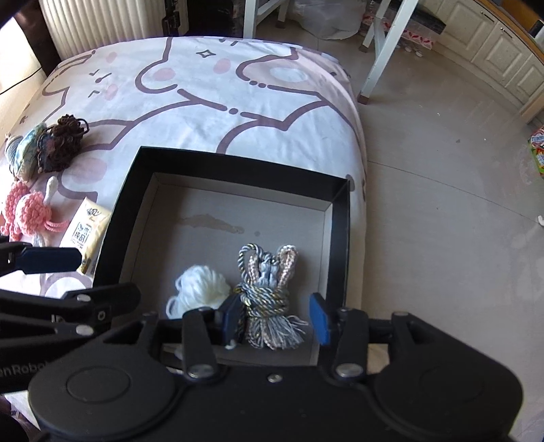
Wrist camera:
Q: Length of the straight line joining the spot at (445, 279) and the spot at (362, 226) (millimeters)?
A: 324 millimeters
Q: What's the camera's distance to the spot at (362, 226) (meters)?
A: 0.310 meters
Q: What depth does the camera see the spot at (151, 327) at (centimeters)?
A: 7.4 centimeters
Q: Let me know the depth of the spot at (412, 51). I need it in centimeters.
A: 83.5 centimeters
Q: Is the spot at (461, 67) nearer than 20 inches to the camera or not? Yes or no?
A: No
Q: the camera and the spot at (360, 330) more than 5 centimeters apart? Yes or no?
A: Yes
